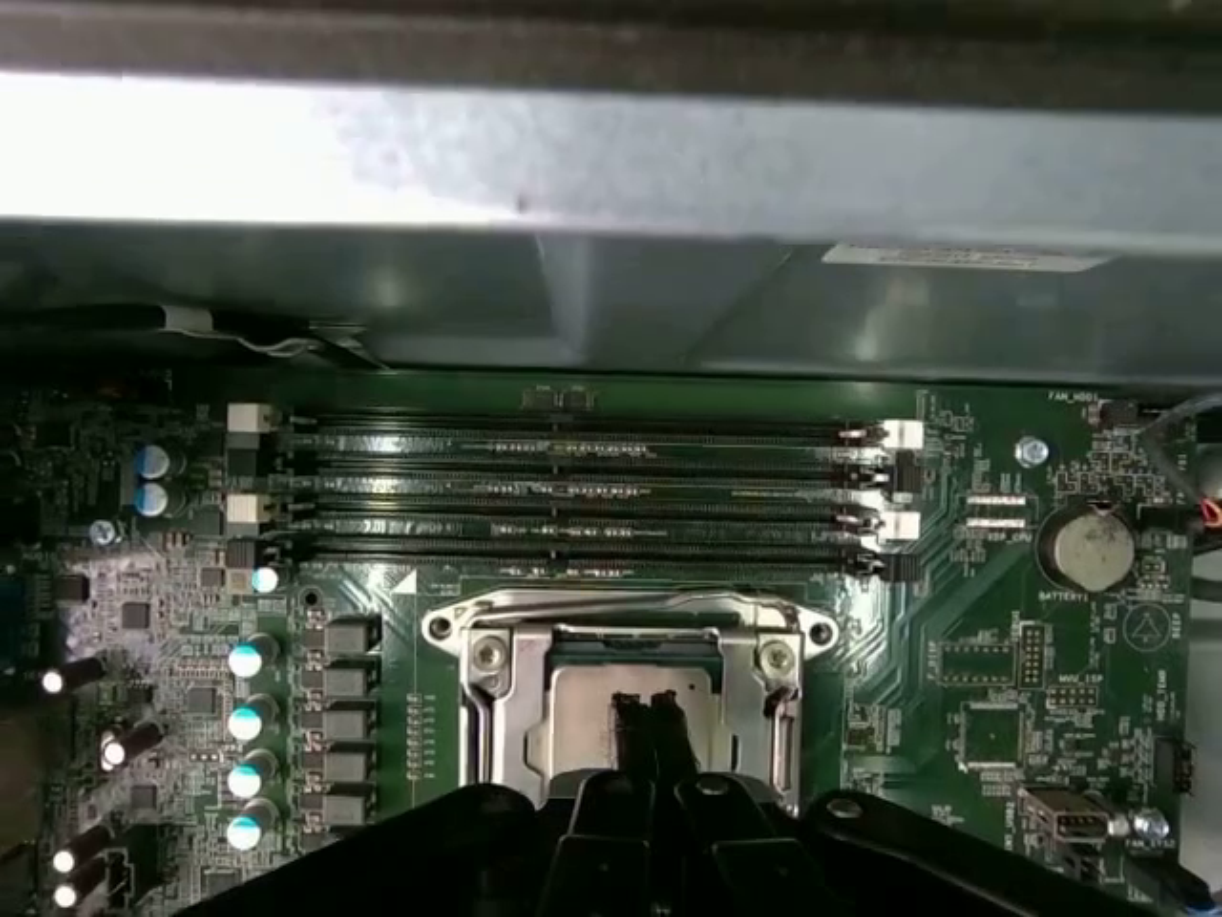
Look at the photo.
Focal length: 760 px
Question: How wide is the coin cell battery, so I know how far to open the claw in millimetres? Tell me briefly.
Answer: Probably around 23 millimetres.

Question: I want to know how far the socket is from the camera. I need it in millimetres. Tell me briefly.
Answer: 185 millimetres, roughly.

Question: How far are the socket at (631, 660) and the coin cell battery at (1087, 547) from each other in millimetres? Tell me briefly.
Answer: Around 117 millimetres, point to point.

